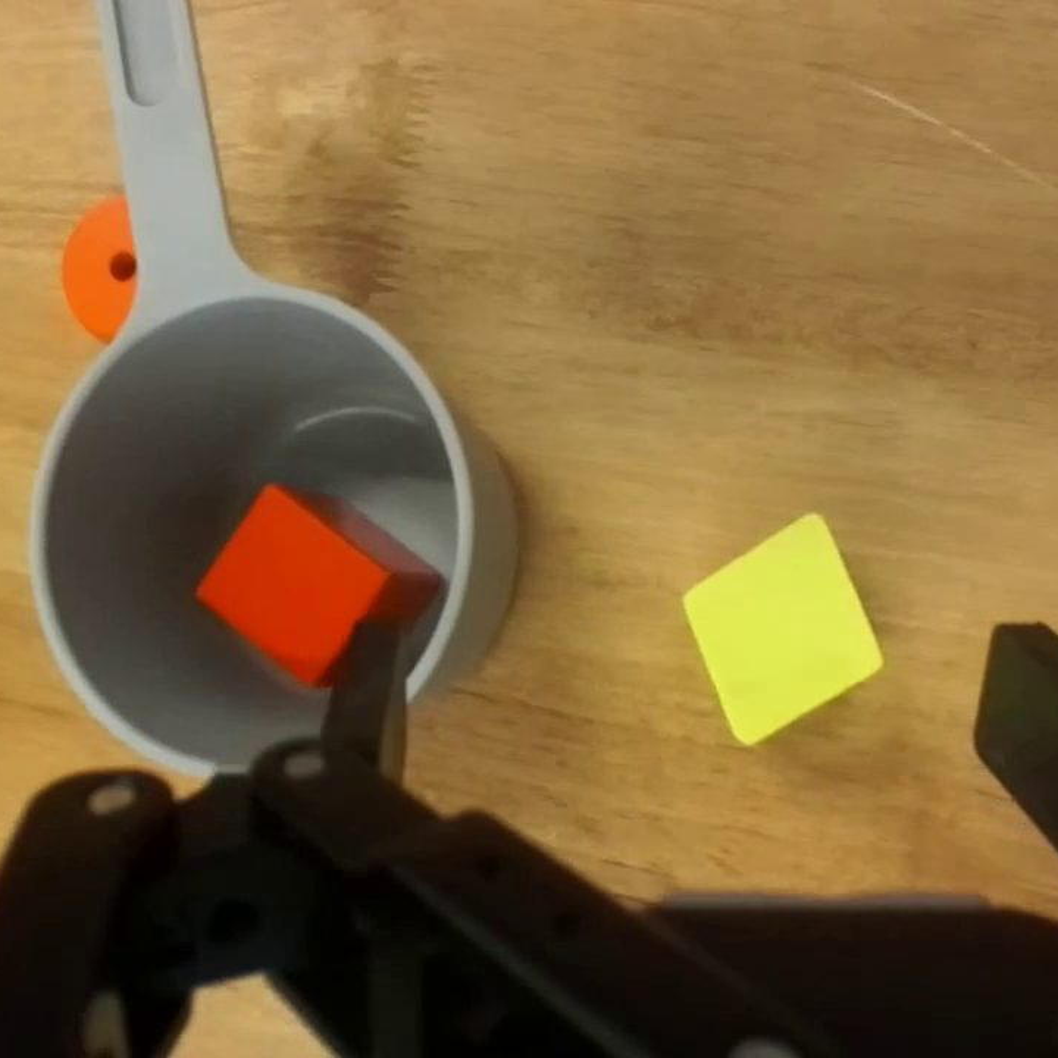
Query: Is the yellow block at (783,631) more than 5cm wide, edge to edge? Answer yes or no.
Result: No
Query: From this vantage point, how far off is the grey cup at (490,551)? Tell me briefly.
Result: The grey cup at (490,551) lies at roughly 19.4cm from the camera.
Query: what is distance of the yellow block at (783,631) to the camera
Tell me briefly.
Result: The camera sees the yellow block at (783,631) at a depth of 18.7cm.
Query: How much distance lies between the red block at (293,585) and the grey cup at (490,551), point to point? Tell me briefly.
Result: The distance from the red block at (293,585) to the grey cup at (490,551) is 4.2cm.
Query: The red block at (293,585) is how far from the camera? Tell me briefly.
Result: The distance from the camera to the red block at (293,585) is 21.0cm.
